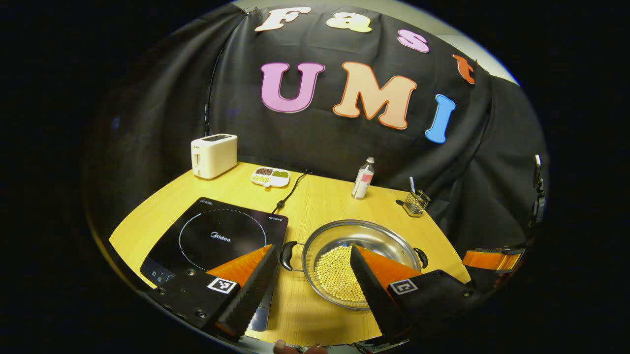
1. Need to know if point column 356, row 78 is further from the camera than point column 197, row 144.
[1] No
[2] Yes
2
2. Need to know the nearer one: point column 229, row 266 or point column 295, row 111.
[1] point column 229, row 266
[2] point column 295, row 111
1
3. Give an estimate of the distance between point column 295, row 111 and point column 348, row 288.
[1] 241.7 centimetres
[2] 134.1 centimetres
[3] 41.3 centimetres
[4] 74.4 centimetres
4
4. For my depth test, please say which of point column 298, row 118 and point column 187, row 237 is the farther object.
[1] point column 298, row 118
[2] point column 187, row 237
1
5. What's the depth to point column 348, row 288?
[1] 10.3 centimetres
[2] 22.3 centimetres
2
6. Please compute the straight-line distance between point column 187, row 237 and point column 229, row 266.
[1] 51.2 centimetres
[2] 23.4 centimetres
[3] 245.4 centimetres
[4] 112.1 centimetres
2
